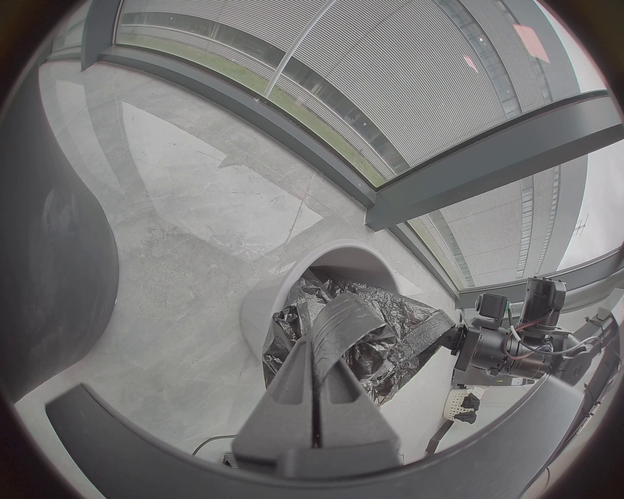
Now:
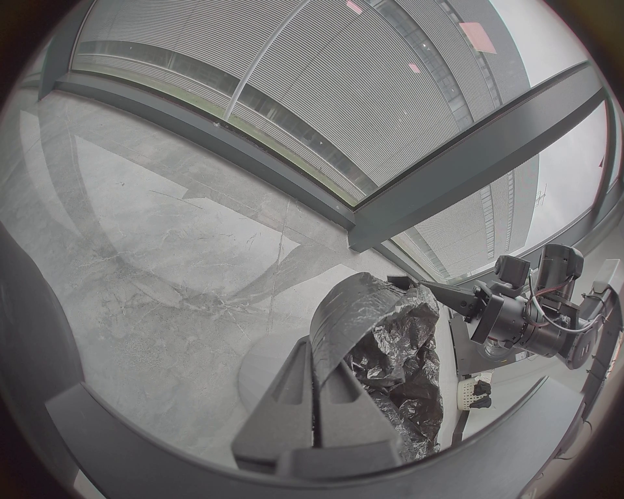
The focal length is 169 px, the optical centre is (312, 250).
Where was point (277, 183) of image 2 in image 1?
[305, 155]
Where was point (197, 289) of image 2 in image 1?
[225, 230]
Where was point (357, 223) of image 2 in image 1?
[377, 203]
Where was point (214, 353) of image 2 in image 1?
[228, 281]
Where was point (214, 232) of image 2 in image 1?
[246, 189]
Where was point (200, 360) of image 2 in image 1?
[216, 284]
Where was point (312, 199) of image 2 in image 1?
[336, 174]
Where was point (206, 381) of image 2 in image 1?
[217, 301]
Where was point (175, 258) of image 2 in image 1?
[212, 204]
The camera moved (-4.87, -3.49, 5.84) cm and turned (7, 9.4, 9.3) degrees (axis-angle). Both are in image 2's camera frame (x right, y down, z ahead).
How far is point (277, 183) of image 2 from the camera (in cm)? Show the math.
Match in image 1: (305, 155)
Lens distortion: too large to triangulate
Depth by eye ≈ 47.5 cm
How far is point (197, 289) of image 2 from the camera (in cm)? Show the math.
Match in image 1: (225, 230)
Lens distortion: too large to triangulate
Depth by eye ≈ 24.8 cm
